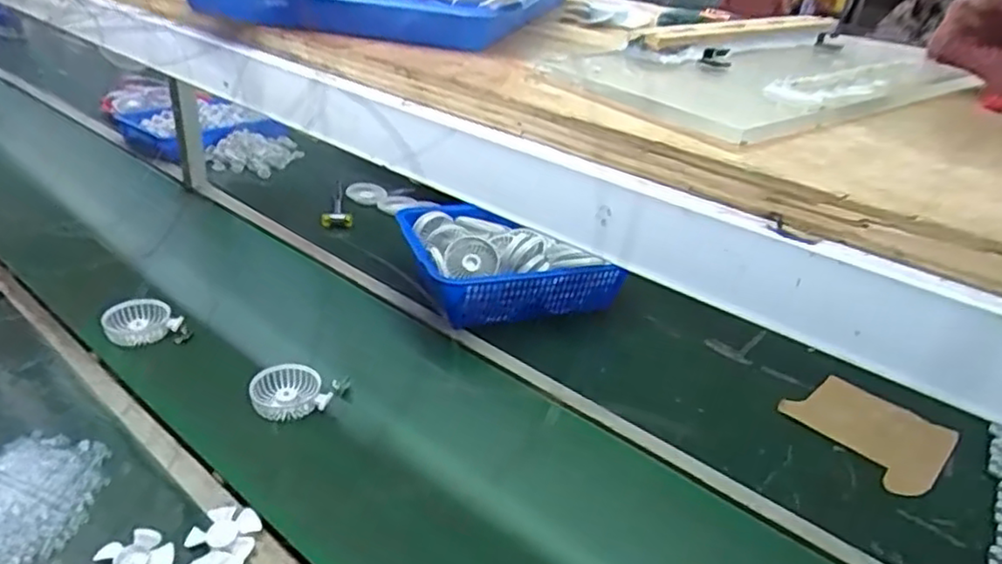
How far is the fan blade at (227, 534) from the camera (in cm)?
72.9
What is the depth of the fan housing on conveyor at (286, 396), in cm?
93.8
